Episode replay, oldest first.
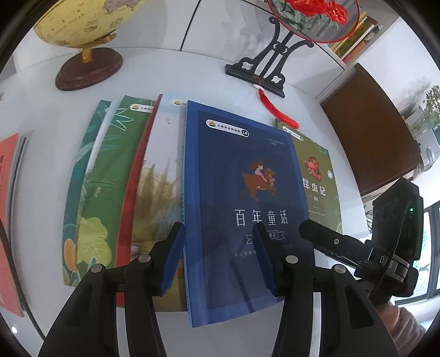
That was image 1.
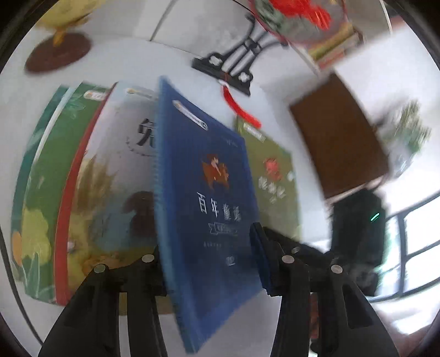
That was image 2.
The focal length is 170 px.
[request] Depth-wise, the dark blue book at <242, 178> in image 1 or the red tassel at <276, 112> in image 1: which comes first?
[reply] dark blue book
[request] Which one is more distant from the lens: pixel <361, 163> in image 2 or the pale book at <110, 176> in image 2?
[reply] pixel <361, 163> in image 2
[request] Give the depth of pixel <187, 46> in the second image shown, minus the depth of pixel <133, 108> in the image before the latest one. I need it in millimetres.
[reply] 129
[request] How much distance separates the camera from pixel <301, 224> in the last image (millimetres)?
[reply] 312
